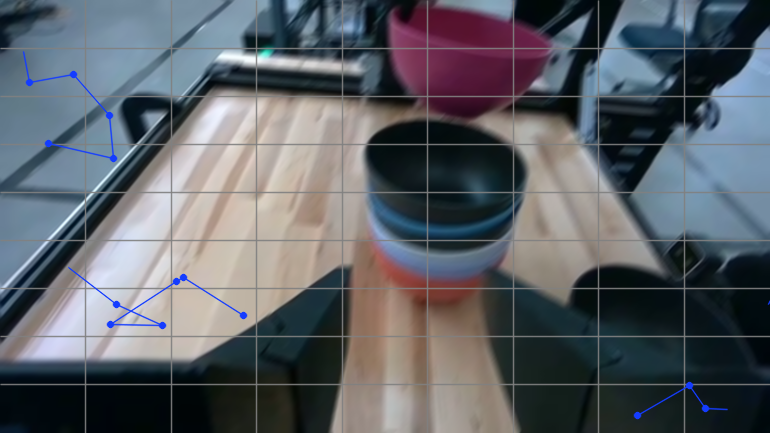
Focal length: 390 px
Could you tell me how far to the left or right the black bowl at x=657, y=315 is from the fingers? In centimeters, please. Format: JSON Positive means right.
{"right_cm": 26.5}

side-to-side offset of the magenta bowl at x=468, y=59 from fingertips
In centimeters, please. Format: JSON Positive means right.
{"right_cm": 5.2}

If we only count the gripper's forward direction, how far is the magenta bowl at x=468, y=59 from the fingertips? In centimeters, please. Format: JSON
{"answer_cm": 23.1}

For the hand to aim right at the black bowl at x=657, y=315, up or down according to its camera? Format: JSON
{"answer": "down"}

